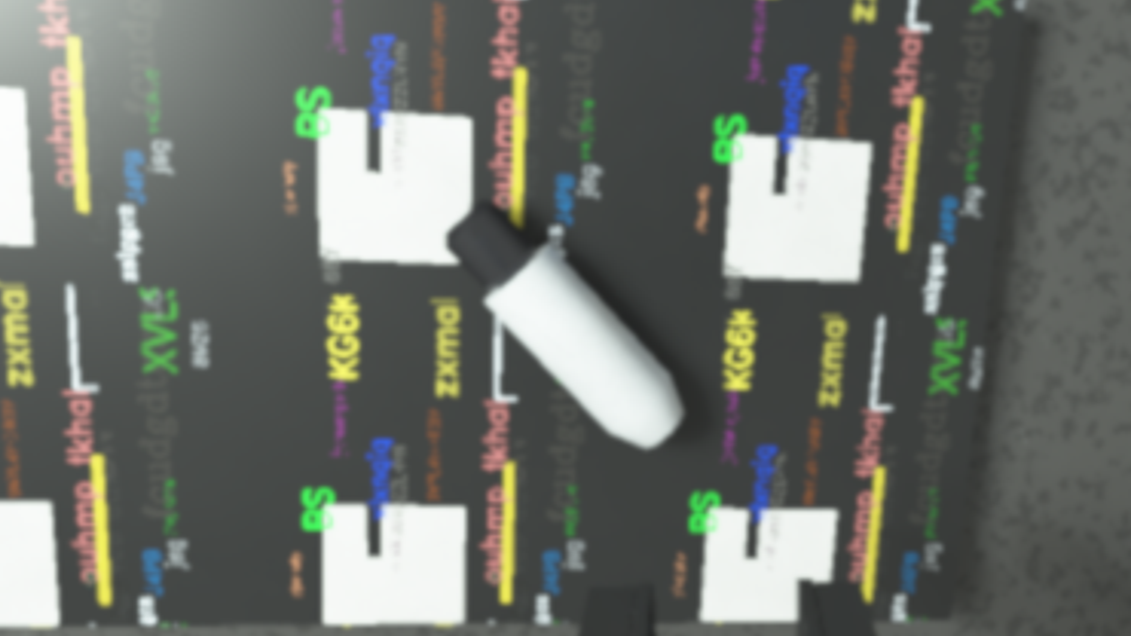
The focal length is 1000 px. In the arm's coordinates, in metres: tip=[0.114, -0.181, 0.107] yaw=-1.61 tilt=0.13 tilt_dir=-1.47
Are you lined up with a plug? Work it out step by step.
Plug: at (567, 325)
Where the gripper would land: (668, 420)
Offset right in the picture ≈ -0.018 m
Offset up in the picture ≈ 0.024 m
Picture right, in the arm's axes = (cos(yaw), sin(yaw)) = (cos(-1.61), sin(-1.61)) = (-0.039, -0.999)
Picture up, in the arm's axes = (-sin(yaw), cos(yaw)) = (0.999, -0.039)
Move = offset right × picture right + offset up × picture up = -0.018 × (-0.039, -0.999) + 0.024 × (0.999, -0.039) = (0.025, 0.017) m
Goal = tip + move = (0.114, -0.181) + (0.025, 0.017) = (0.139, -0.164) m
Length of the move = √(0.025² + 0.017²) = 0.030 m
Lined up (within 0.02 m)? 0.030 ≥ 0.02, so no
